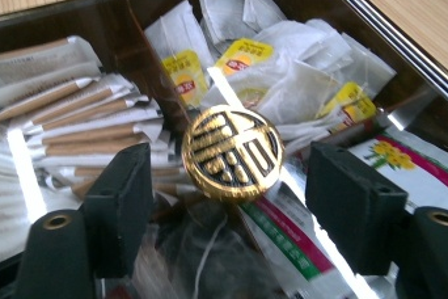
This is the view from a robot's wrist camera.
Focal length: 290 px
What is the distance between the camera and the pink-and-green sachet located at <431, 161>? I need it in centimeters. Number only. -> 14.2
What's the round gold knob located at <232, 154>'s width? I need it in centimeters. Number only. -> 3.1
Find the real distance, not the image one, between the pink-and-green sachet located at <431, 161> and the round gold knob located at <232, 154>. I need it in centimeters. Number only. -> 11.8
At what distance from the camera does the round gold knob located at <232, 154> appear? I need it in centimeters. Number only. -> 9.0
